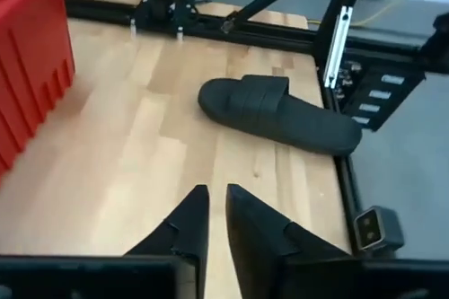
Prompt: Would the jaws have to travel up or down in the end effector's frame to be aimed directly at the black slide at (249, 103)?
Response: down

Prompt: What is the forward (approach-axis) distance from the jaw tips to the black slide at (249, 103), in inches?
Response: 14.0 inches

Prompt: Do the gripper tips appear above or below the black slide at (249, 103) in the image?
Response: below

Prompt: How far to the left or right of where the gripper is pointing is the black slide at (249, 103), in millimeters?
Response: 92 millimeters to the right

